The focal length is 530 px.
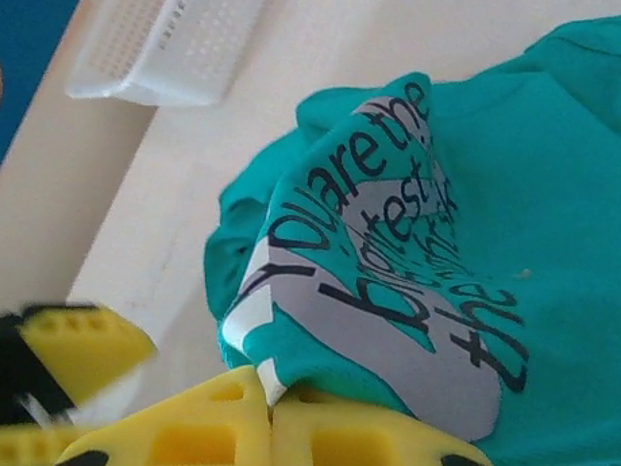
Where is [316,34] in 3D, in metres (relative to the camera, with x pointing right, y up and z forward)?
(0.005, 0.179, 0.470)

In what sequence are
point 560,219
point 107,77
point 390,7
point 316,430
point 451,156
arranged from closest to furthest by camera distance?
point 316,430
point 560,219
point 451,156
point 390,7
point 107,77

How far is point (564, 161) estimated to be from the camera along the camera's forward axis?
0.252 m

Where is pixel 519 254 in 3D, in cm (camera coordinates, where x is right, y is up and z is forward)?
(9.2, -0.9, 24.3)

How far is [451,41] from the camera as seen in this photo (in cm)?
35.5

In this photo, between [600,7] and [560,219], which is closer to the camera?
[560,219]

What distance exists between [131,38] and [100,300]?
0.339 metres

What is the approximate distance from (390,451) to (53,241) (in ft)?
2.387

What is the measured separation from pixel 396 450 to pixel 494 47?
31.3 cm

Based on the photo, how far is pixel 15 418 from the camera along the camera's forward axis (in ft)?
0.839

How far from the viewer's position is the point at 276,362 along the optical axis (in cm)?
8.0

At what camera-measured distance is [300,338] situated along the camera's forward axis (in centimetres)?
8.5

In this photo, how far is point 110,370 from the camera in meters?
0.273

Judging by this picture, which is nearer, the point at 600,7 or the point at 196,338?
the point at 600,7

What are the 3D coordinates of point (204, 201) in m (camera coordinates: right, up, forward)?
(-0.103, 0.030, 0.509)

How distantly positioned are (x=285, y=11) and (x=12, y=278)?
0.495m

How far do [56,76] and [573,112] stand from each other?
0.620m

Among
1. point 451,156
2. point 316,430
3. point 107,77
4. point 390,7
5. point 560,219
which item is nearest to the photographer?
point 316,430

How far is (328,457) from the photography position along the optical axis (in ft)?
0.243

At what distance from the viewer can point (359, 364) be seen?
0.288 ft

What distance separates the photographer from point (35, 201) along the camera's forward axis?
0.674m

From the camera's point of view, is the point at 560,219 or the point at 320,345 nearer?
the point at 320,345

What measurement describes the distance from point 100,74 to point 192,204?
0.864 feet
